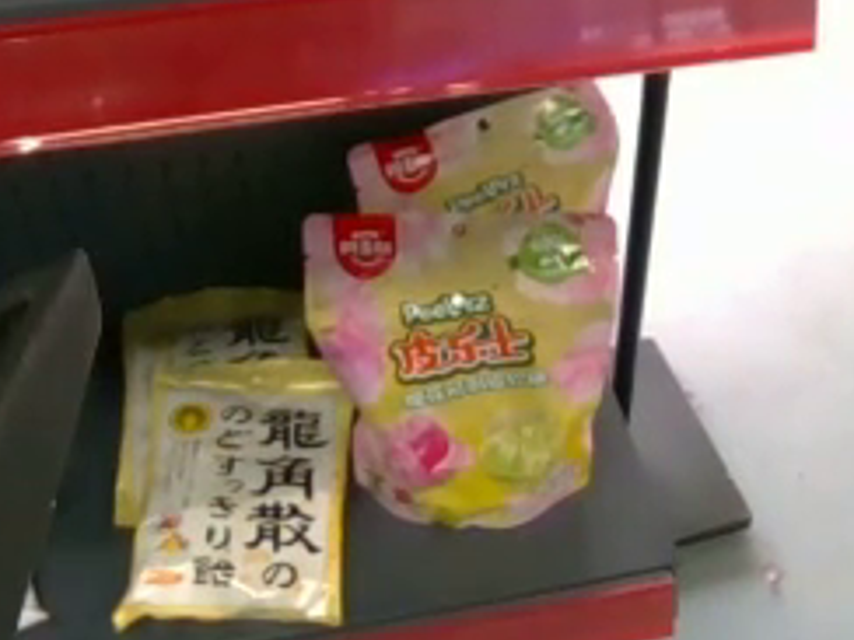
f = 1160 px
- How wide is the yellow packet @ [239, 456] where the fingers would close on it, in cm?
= 12.0
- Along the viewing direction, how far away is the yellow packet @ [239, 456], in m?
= 0.743
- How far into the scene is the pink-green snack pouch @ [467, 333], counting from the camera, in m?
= 0.654
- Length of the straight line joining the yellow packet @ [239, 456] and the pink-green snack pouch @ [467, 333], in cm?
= 18.8
